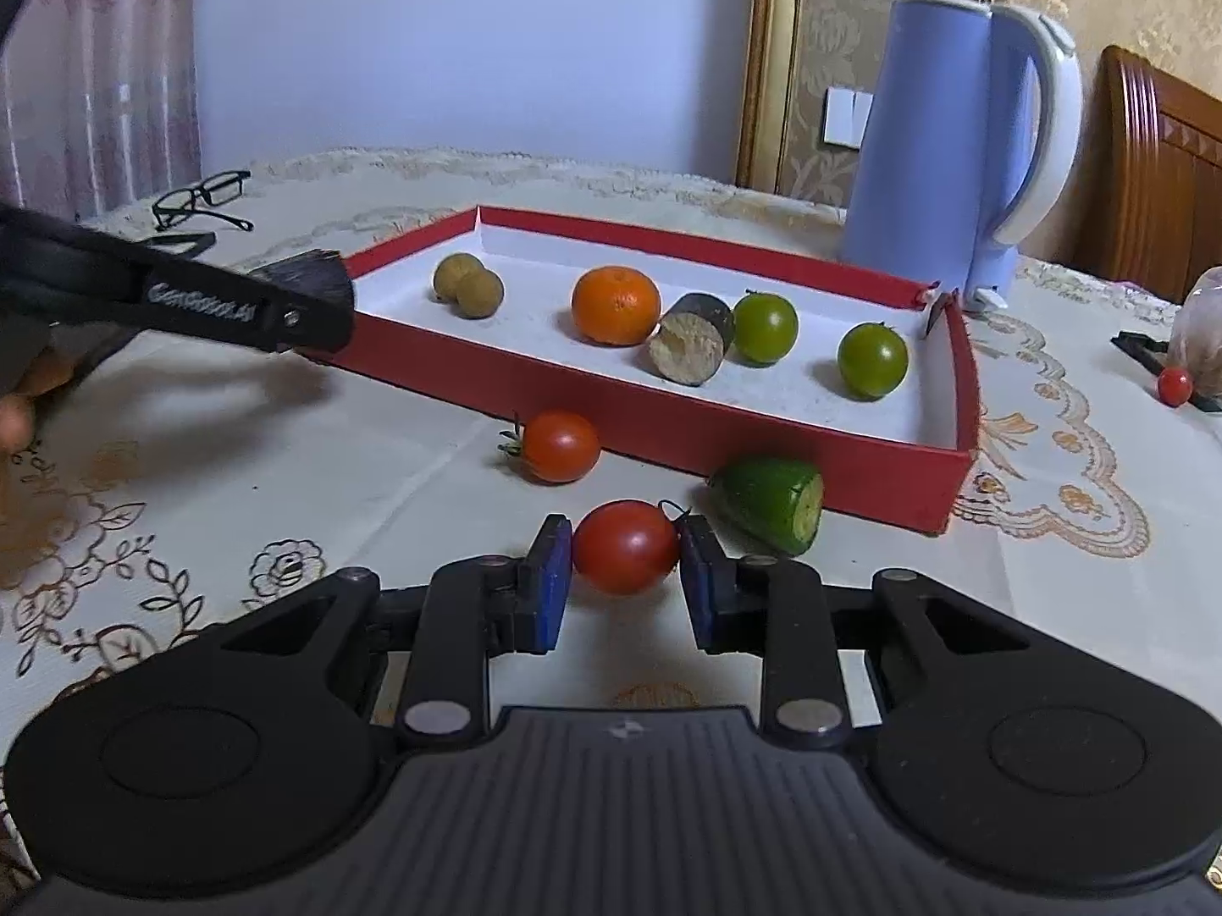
Operator: If the wrist camera were aimed at the small red tomato at (624, 550), which way should it pan to aim at the blue kettle, right or left? Return JSON.
Robot: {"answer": "right"}
Operator: In a mirrored, selfie-style preview of this shot, which way from the blue kettle is the orange at (615, 302): left or right? Return JSON.
Robot: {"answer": "right"}
Operator: With y pointing up, when moving the mouse from the small red tomato at (624, 550) to the orange at (615, 302), is the vertical offset positive or negative? Return JSON.
Robot: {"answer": "positive"}
